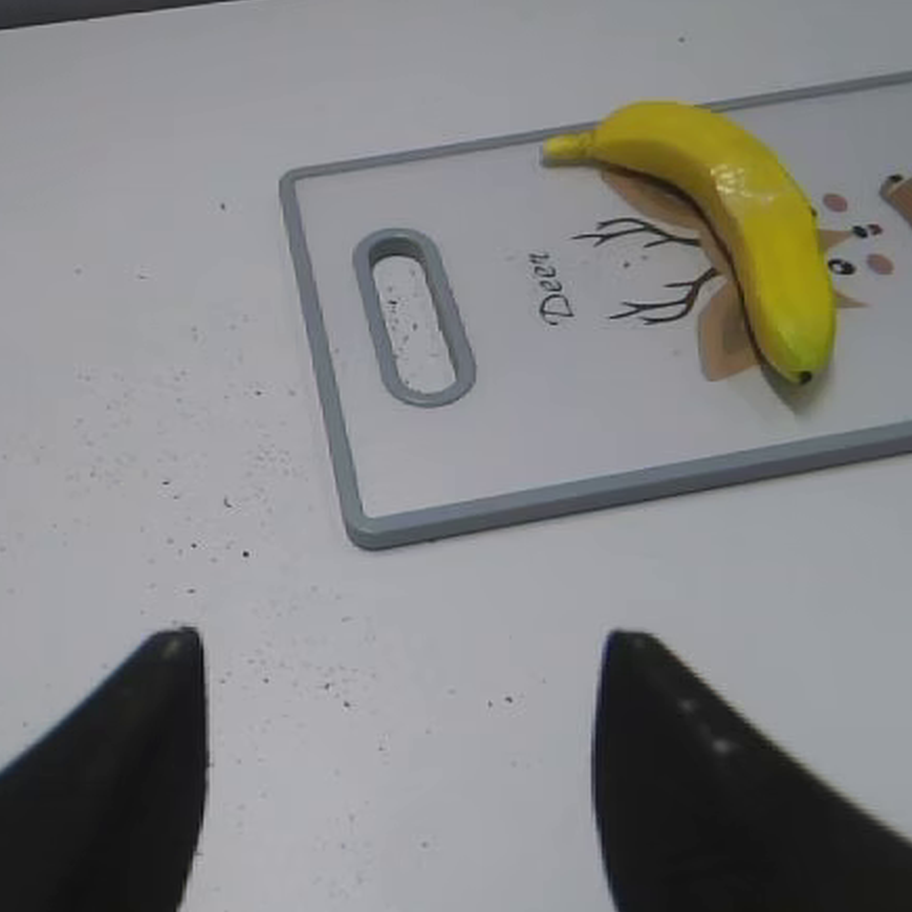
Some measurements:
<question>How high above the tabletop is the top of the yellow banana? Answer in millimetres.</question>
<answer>Measured up from the tabletop, the highest point of the yellow banana is at 41 millimeters.</answer>
